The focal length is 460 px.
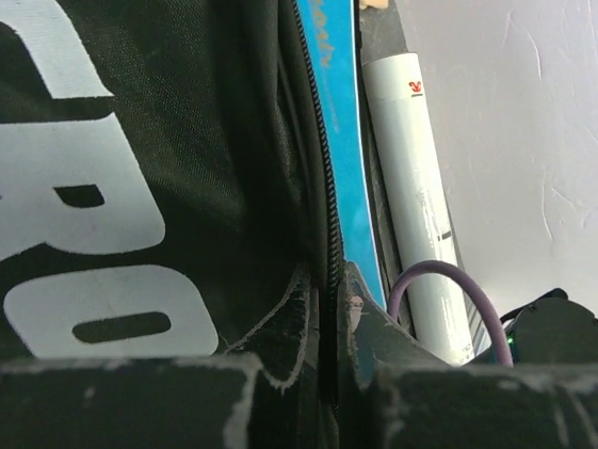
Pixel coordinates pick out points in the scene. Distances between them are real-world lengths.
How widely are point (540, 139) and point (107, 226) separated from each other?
638mm

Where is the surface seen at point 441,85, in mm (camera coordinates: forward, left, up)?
(677, -216, 210)

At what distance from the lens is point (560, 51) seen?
1.907 feet

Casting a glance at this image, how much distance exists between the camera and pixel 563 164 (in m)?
0.639

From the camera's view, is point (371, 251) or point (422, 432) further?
point (371, 251)

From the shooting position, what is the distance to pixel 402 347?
80mm

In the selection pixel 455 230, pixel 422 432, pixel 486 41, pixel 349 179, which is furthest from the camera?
pixel 455 230

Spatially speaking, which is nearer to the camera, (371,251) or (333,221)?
(333,221)

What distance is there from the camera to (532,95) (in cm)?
62.1

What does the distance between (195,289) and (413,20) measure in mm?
608

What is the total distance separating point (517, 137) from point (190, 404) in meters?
0.719

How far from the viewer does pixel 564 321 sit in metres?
0.239

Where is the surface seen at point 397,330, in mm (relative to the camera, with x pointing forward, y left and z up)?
(89, -19, -21)

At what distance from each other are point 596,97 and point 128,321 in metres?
0.644

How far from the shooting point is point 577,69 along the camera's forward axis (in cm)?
58.0

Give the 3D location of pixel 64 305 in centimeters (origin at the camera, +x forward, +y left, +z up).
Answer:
(18.7, 9.1, -3.1)

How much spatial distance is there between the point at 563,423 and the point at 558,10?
0.687m

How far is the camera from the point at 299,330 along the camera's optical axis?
90 millimetres

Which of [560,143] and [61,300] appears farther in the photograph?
[560,143]

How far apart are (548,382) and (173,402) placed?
2.7 cm

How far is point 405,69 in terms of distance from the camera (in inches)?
19.00

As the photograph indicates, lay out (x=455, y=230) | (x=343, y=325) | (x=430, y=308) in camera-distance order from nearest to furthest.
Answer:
(x=343, y=325) → (x=430, y=308) → (x=455, y=230)

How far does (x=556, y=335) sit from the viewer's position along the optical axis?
236mm
